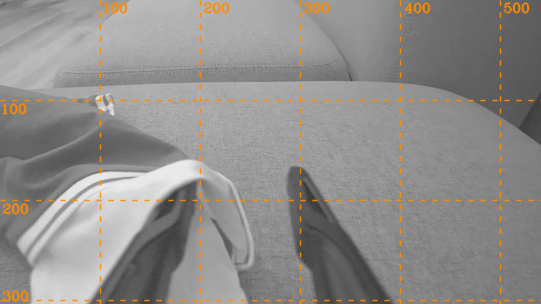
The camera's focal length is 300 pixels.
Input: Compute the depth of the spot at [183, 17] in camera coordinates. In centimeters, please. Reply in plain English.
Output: 64.7 centimeters from the camera.
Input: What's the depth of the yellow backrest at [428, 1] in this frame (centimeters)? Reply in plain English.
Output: The depth is 45.6 centimeters.
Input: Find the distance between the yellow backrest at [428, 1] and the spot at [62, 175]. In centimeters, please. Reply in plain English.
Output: About 51.0 centimeters, straight-line.
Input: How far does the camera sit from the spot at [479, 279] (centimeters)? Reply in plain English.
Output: The camera is 17.7 centimeters from the spot at [479, 279].
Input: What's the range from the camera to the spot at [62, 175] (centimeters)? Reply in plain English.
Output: 14.2 centimeters or so.
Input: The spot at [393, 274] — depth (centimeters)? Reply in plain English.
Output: I'd say 17.4 centimeters.
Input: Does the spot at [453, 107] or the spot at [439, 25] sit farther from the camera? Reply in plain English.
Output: That would be the spot at [439, 25].
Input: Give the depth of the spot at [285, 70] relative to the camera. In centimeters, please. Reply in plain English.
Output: I'd estimate 53.9 centimeters.
